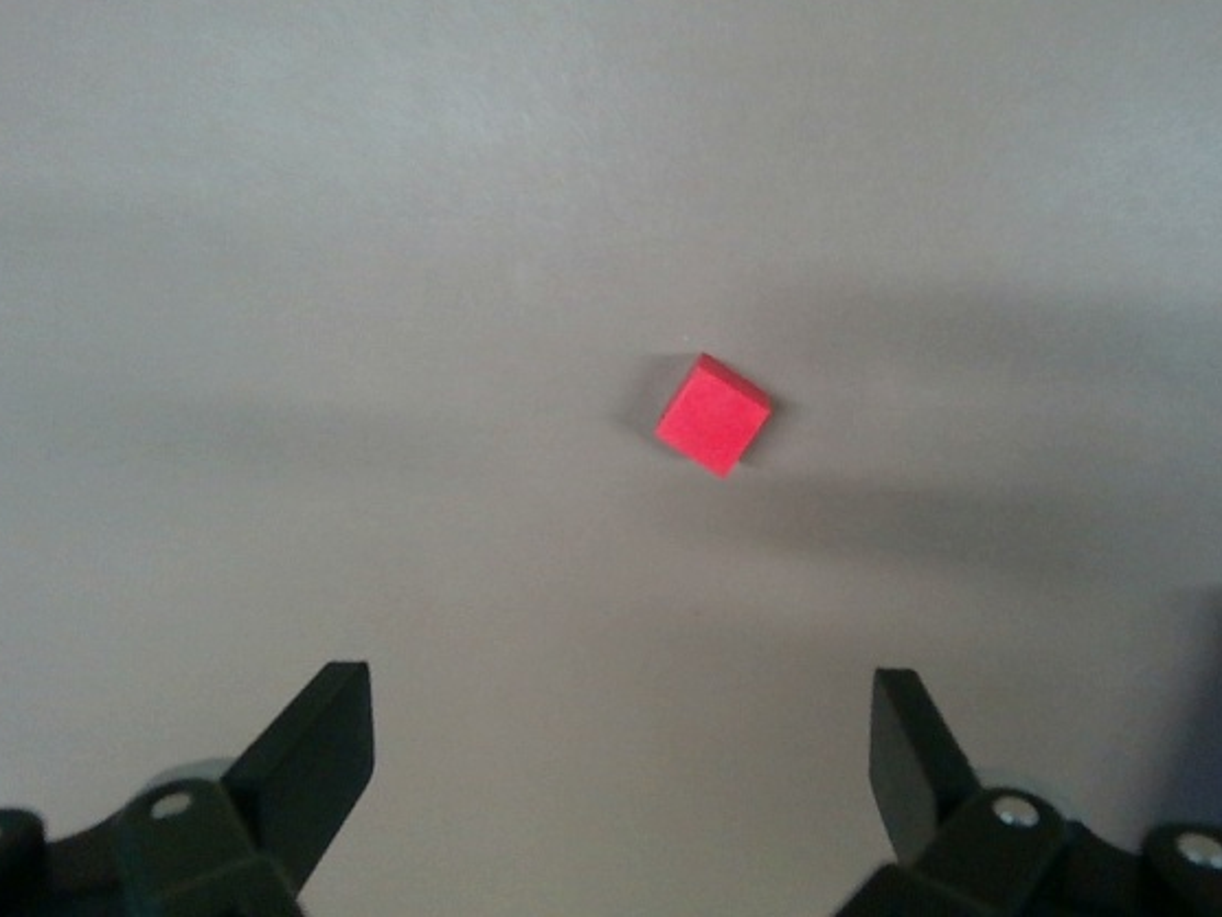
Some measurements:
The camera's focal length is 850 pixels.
Question: In the real world, how wide is the small bright red cube seen at (x=716, y=413)? [mm] Just the number.
Answer: 38

Question: What distance separates the small bright red cube seen at (x=716, y=413) from the camera? [mm] Just the number.
Answer: 359

